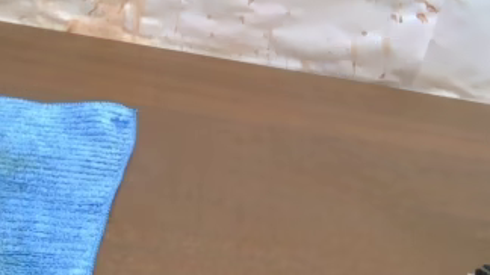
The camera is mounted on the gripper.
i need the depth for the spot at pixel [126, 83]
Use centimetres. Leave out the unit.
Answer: 51.6
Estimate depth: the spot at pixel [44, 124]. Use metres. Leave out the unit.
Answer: 0.418
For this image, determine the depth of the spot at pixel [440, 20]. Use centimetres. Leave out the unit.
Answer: 61.1
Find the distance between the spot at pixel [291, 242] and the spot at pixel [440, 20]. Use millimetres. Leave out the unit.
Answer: 392
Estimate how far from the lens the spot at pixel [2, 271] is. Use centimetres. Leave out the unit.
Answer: 28.6
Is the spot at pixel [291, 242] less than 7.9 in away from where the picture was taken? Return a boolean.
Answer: false
